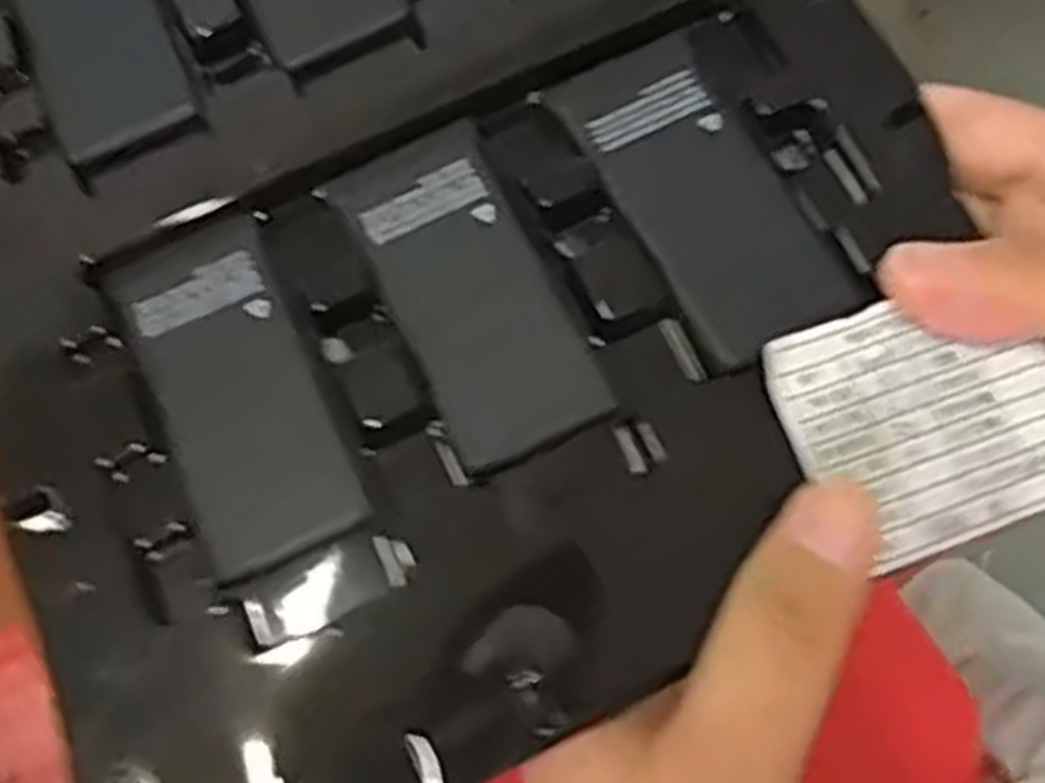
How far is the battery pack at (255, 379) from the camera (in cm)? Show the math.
Edges: (179, 243), (298, 555)
Real size: about 7.2 cm
Size in the image = sqrt((298 - 179)^2 + (555 - 243)^2) = 334 px
Focal length: about 1170 px
Distance = focal length * real size / size in the image = 1170 * 7.2 / 334 = 25.2 cm
